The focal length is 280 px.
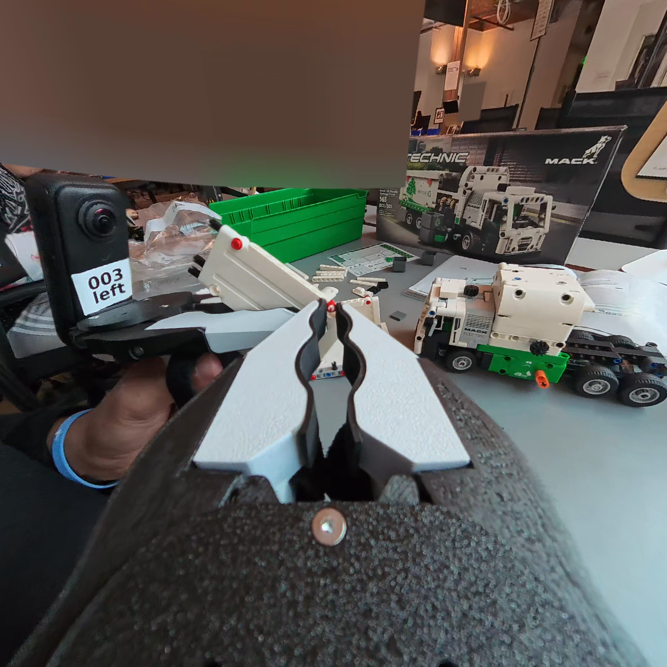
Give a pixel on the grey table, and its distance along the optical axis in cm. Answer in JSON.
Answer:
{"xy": [591, 479], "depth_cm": 20.0}

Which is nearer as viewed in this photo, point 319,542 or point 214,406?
point 319,542

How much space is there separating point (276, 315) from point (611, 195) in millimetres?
1524

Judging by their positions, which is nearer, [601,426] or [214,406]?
[214,406]

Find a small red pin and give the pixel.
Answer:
[330, 306]

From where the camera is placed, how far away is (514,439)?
0.228 meters

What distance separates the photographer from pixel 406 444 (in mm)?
68

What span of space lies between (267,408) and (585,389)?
301 mm

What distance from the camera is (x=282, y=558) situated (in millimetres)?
46

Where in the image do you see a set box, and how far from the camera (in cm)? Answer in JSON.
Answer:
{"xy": [505, 195], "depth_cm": 44.4}

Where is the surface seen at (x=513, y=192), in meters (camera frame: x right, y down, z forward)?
(0.280, -0.220, 0.436)

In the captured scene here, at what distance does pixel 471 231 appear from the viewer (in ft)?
1.652

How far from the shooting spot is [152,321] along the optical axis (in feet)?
0.566

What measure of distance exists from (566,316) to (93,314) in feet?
1.143

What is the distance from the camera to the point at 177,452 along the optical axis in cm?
6.6

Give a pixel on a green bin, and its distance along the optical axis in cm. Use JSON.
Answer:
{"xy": [296, 220], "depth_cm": 52.5}

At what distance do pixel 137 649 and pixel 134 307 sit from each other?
0.201 m

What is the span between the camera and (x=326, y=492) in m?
0.205

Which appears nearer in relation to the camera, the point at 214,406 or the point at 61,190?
the point at 214,406

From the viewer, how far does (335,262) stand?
0.554 metres

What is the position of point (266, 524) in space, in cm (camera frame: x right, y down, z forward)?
(-1.2, 3.4, 5.0)
